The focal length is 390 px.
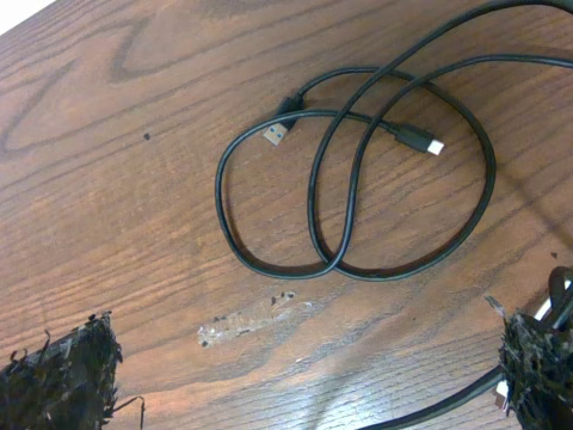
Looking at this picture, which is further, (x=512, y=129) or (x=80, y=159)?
(x=80, y=159)

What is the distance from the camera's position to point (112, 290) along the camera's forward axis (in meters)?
0.288

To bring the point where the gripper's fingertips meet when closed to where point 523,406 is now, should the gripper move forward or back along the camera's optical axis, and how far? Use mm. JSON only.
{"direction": "back", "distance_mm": 17}

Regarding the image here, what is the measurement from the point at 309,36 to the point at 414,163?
0.112m

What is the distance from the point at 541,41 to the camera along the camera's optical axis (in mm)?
210

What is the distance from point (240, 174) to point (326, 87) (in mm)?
81

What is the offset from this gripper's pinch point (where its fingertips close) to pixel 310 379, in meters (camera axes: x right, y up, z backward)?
(0.012, -0.065, -0.139)

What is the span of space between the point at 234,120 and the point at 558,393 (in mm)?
241

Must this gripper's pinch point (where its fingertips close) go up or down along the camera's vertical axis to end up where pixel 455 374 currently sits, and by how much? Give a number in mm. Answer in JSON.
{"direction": "down", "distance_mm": 53}

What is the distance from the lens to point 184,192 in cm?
27.7

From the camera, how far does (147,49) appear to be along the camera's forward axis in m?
0.301

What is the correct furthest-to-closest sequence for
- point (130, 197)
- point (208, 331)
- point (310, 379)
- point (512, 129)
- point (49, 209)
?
point (49, 209) > point (130, 197) > point (208, 331) > point (310, 379) > point (512, 129)

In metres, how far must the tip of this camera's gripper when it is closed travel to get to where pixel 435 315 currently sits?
0.146

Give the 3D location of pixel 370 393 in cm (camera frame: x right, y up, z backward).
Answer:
(4.9, -10.3, -22.2)

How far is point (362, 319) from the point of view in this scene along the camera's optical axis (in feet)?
0.747

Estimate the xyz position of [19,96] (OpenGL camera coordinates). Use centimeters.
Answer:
(-23.1, 10.3, -34.2)

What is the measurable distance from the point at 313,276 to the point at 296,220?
3.7cm

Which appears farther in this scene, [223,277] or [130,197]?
[130,197]

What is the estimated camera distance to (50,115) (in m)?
0.327

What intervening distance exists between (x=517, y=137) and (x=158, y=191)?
0.235 meters

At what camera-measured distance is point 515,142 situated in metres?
0.210

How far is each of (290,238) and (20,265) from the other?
23.2 centimetres

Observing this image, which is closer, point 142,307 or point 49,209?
point 142,307

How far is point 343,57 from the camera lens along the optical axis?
249mm

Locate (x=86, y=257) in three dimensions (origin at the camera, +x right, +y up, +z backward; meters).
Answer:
(-0.152, -0.032, -0.299)

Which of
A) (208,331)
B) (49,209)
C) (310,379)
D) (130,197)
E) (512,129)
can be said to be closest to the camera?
(512,129)

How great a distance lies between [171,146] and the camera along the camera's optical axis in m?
0.285
